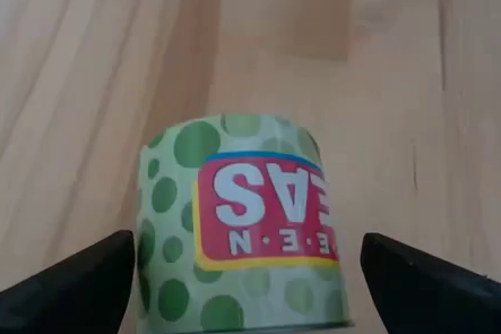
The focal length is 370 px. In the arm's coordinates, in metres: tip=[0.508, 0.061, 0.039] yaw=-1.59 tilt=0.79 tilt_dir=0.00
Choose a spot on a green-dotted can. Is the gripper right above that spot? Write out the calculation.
Green-dotted can: pixel (243, 231)
Going straight down, the gripper lands at: (256, 253)
Error right in the image ≈ -0.005 m
Error up in the image ≈ -0.002 m
Image right, in the arm's axes = (cos(yaw), sin(yaw)) = (cos(-1.59), sin(-1.59)) = (-0.019, -1.000)
Image up, in the arm's axes = (-sin(yaw), cos(yaw)) = (1.000, -0.019)
Move = error right · image right + error up · image up = -0.005 · (-0.019, -1.000) + (-0.002) · (1.000, -0.019) = (-0.002, 0.005) m
Goal = tip + move = (0.508, 0.061) + (-0.002, 0.005) = (0.506, 0.066) m
Distance to move = √((-0.002)² + 0.005²) = 0.005 m
Lined up (within 0.02 m)? 0.005 < 0.02, so yes
